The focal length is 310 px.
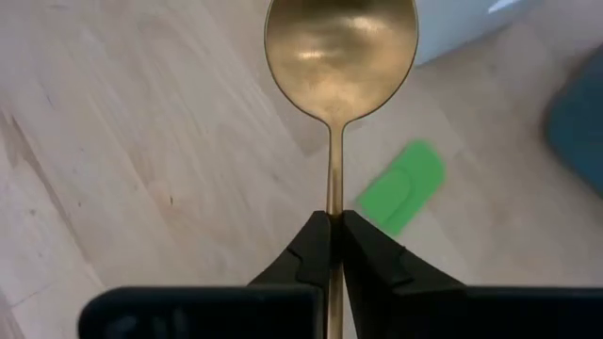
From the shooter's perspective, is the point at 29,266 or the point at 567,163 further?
the point at 567,163

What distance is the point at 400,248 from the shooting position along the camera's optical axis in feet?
0.248

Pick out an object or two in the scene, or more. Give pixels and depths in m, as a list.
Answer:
- gold spoon (341,52): 0.110 m
- green-headed spatula (400,188): 0.191 m

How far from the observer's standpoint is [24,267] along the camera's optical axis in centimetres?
17.6

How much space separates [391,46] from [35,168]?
0.215 metres

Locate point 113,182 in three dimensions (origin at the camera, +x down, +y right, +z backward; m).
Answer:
(0.006, -0.117, -0.187)

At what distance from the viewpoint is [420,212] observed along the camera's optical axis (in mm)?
192

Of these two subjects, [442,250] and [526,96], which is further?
[526,96]

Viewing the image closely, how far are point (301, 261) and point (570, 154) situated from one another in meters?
0.213

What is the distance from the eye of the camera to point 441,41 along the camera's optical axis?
0.175 meters

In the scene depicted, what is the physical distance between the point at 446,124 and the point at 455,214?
0.196 feet

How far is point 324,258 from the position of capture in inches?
2.77

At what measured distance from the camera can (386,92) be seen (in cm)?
11.3

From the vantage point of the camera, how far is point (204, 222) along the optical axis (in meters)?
0.185

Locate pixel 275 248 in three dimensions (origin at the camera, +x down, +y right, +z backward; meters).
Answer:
(0.045, -0.017, -0.185)

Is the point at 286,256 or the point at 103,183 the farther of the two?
the point at 103,183

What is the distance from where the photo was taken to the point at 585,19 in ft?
0.743

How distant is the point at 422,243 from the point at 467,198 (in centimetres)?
4.3
